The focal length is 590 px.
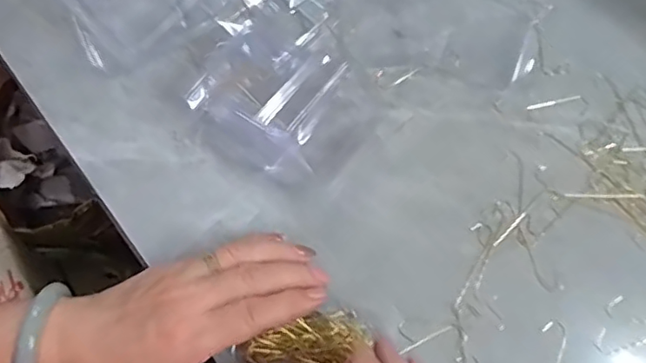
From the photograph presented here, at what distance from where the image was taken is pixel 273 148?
15.59 inches

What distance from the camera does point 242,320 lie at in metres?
0.31

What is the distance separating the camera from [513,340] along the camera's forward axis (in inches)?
14.91

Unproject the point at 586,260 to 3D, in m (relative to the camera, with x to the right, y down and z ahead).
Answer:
(0.163, 0.049, 0.398)

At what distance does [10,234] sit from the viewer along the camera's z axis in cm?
64.4

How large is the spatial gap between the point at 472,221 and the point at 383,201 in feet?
0.19

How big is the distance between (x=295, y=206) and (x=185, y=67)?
12.4cm

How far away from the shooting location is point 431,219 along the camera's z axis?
1.314 feet

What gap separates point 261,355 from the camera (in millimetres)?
345

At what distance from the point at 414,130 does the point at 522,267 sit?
0.365 feet

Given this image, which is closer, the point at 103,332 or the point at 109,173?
the point at 103,332

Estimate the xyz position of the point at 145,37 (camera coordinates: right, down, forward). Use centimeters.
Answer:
(-12.7, -10.4, 40.9)

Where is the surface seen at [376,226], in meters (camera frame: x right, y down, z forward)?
(0.033, 0.029, 0.395)

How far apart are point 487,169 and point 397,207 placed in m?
0.07

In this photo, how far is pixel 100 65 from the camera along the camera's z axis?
408mm

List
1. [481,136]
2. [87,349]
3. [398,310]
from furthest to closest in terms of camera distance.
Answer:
[481,136] > [398,310] > [87,349]

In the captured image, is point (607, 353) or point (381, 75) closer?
point (607, 353)

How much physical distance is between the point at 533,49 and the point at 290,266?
0.24m

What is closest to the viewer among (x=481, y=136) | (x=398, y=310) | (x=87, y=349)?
(x=87, y=349)

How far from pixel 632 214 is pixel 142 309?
1.032 ft

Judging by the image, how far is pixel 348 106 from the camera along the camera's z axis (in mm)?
414

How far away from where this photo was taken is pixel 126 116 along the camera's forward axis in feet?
1.31

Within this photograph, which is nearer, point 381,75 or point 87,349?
point 87,349
